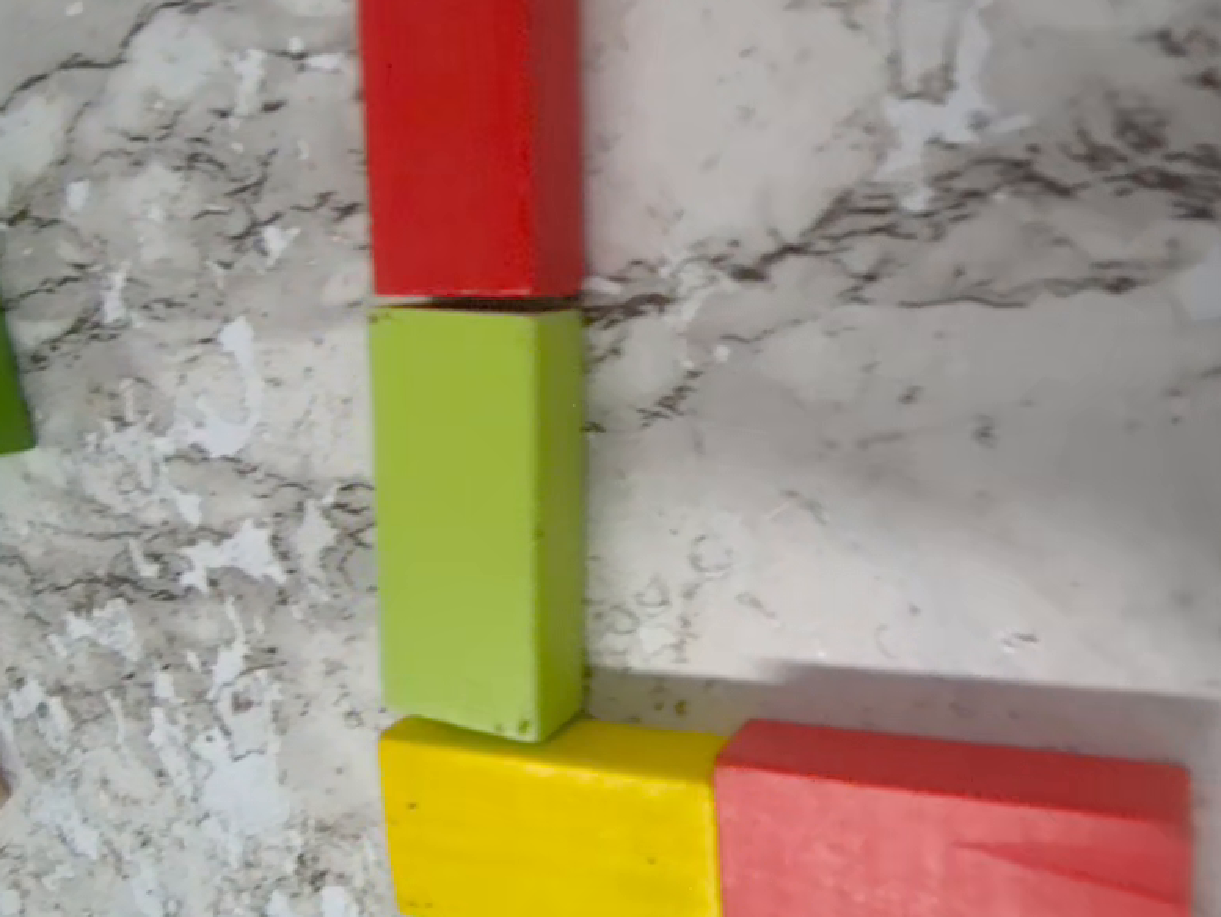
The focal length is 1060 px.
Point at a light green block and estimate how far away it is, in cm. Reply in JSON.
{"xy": [477, 517], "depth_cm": 15.7}
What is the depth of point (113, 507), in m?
0.212
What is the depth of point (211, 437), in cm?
19.8
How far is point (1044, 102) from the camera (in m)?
0.130
